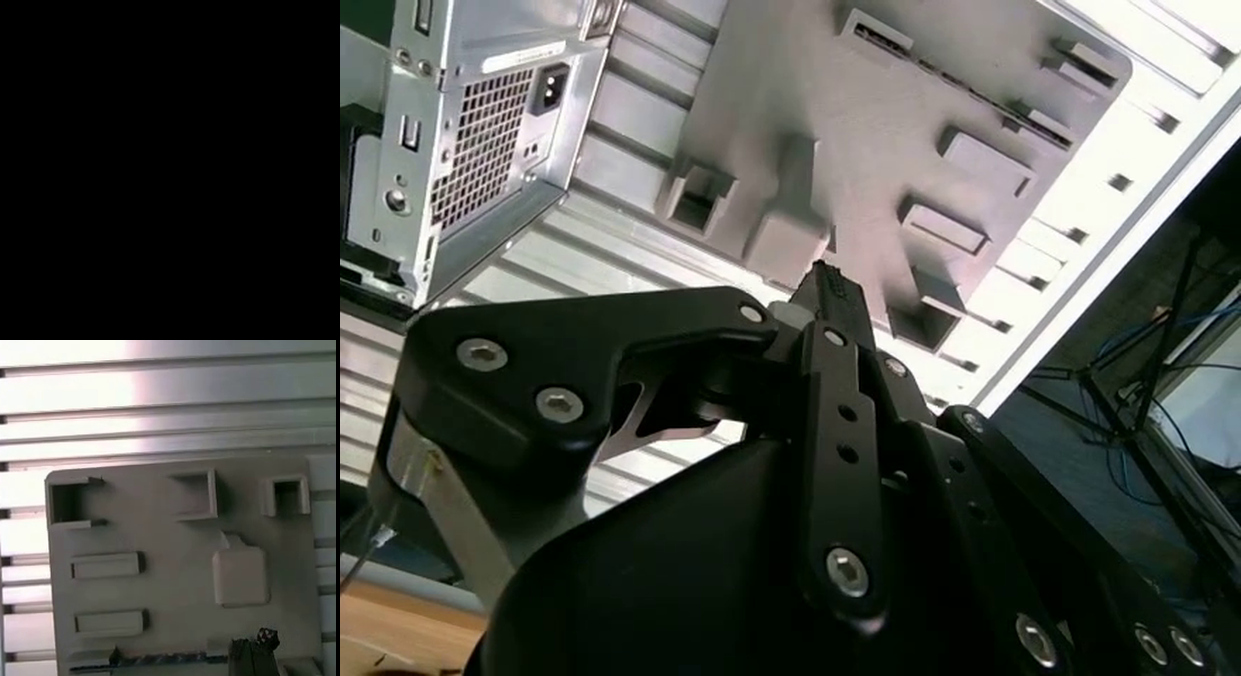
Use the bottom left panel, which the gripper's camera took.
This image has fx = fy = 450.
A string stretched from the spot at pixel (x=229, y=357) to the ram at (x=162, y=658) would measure 0.254 meters.
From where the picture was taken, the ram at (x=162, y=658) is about 0.367 meters away.
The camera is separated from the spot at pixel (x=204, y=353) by 0.370 meters.
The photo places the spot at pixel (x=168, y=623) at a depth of 0.371 meters.
